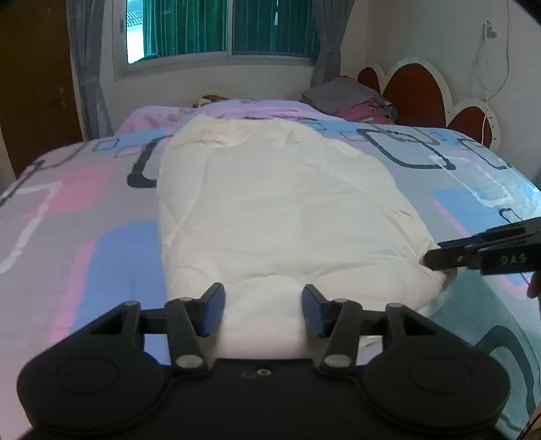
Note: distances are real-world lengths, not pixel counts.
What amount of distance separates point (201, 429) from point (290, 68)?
2.172 metres

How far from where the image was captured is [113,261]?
249 millimetres

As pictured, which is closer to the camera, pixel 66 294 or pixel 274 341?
pixel 274 341

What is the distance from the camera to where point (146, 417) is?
40mm

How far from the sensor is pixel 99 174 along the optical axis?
40.0 centimetres

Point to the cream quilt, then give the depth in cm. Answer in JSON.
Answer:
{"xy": [277, 216], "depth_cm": 18.0}

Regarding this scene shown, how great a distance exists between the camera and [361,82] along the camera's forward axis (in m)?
1.790

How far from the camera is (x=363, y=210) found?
19.0 cm

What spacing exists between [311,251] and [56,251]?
1.044ft

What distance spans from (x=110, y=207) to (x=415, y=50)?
202.2 centimetres

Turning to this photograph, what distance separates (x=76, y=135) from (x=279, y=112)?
1.635m

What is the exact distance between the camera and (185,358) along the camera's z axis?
6.2cm

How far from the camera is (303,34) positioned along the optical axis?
5.232 feet

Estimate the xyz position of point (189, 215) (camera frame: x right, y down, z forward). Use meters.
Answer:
(-0.062, -0.012, 0.195)

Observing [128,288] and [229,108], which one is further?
[229,108]

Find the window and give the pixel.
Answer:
(216, 30)

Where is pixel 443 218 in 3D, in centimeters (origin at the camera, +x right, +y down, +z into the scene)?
(30.1, -2.0, 35.2)

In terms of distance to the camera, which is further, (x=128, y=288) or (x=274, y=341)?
(x=128, y=288)

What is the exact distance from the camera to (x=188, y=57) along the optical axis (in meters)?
1.459
